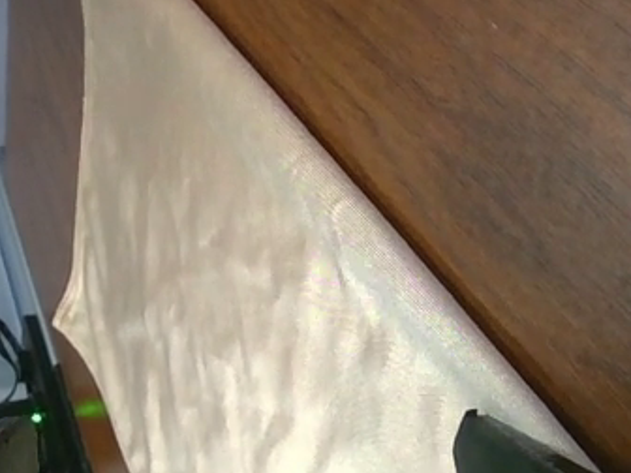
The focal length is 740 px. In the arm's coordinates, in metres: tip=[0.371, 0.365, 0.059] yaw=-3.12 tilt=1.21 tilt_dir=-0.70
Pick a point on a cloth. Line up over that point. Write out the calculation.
Cloth: pixel (288, 368)
Where the gripper would land: (415, 399)
Offset right in the picture ≈ -0.059 m
Offset up in the picture ≈ -0.007 m (measured in the arm's xy plane; from this camera angle, the point appears above the landing spot)
Picture right, in the arm's axes = (cos(yaw), sin(yaw)) = (cos(-3.12), sin(-3.12)) = (-1.000, -0.022)
Picture up, in the arm's axes = (-sin(yaw), cos(yaw)) = (0.022, -1.000)
Move = offset right * picture right + offset up * picture up = -0.059 * (-1.000, -0.022) + (-0.007) * (0.022, -1.000) = (0.059, 0.008) m
Target = tip + move = (0.371, 0.365) + (0.059, 0.008) = (0.430, 0.373) m
Length of the move = sqrt(0.059^2 + 0.008^2) = 0.060 m
Already lined up (within 0.02 m)? 0.060 >= 0.02, so no
